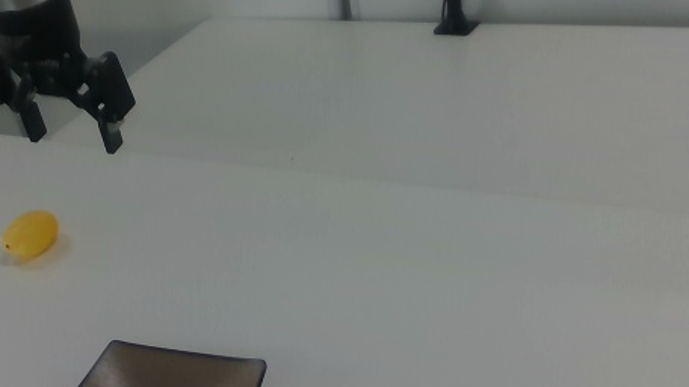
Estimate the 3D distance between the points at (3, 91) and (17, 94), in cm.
2.7
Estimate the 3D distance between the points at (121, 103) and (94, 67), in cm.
4.9
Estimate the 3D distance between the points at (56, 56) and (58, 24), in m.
0.035
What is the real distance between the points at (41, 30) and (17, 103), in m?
0.119
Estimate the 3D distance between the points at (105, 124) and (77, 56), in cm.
7.1
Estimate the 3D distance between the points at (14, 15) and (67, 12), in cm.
4.7
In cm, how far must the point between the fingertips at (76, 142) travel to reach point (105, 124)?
6.1
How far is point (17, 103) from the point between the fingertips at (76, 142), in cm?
6.9
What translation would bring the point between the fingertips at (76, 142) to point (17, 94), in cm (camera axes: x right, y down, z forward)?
-4.9, -4.4, -3.9
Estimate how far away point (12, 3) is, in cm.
77.7
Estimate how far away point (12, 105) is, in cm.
90.5
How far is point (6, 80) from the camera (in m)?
0.915
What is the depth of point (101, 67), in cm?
82.7
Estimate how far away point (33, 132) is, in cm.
92.8
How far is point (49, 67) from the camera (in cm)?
85.1
